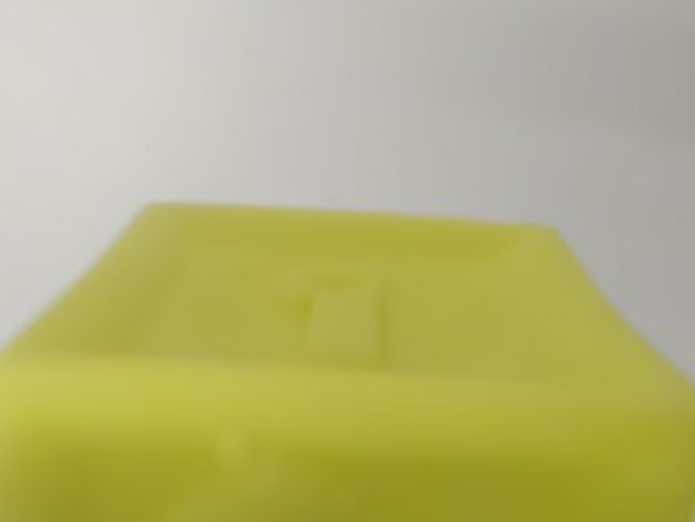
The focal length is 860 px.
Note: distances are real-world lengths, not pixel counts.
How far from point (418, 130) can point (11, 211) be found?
0.175 m

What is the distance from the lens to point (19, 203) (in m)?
0.361

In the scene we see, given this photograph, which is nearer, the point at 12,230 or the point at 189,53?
the point at 189,53

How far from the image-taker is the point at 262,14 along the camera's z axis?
33.7cm

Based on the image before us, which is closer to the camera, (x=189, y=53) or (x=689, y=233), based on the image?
(x=189, y=53)

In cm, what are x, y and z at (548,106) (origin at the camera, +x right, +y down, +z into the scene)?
(8.1, -6.3, 34.9)

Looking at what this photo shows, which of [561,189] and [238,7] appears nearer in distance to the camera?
[238,7]

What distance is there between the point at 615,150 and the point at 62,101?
8.92 inches

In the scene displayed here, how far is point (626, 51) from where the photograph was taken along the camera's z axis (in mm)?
342

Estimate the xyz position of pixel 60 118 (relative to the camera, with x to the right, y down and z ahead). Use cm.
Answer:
(-11.7, -5.8, 35.0)

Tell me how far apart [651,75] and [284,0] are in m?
0.148

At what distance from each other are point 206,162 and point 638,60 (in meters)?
0.178

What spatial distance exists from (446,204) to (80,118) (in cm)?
15.5

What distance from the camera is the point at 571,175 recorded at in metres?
0.358

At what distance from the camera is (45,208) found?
362 millimetres

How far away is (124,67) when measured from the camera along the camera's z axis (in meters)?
0.344

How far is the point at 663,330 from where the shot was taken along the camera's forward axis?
0.378m

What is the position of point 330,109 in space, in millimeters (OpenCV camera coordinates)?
(-7, -62, 349)

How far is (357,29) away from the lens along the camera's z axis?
0.339 m

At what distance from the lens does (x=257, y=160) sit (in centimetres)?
35.5

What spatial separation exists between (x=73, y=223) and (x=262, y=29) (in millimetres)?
115
